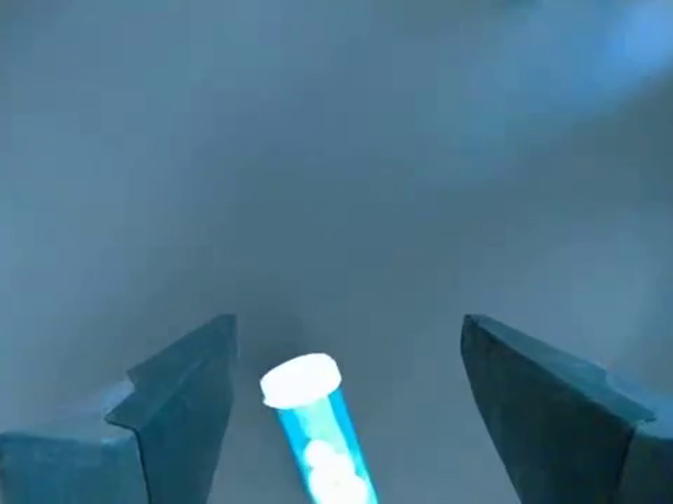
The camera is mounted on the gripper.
fingers -> the teal bottle at [310, 427]: lateral, vertical, depth, in cm? left: 0.9 cm, down: 4.6 cm, forward: 2.2 cm
